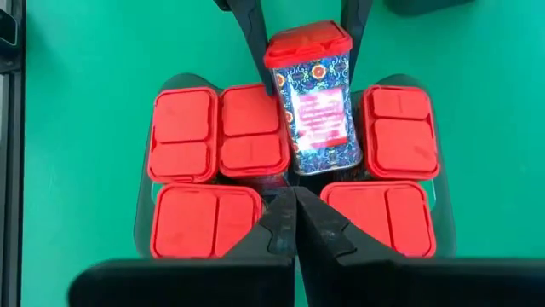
[request] In the picture, would the stray red box at pixel x=383, y=205 be moved right or left to get to the red-box tray at pixel x=182, y=162? Format: JSON
[reply] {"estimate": "left"}
[request] is the red-box tray at pixel x=182, y=162 less than 7 centimeters across
Format: JSON
[reply] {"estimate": true}
